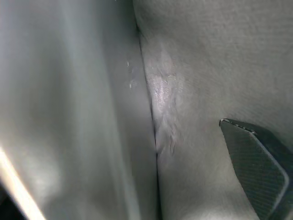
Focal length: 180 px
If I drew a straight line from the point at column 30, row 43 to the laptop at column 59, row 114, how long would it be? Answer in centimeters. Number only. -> 4.2
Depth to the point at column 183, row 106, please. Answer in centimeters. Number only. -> 12.4
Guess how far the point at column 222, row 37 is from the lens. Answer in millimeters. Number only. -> 78
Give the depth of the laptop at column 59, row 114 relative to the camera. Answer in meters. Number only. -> 0.106
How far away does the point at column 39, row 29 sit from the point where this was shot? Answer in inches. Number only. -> 3.9
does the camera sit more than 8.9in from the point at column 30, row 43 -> No
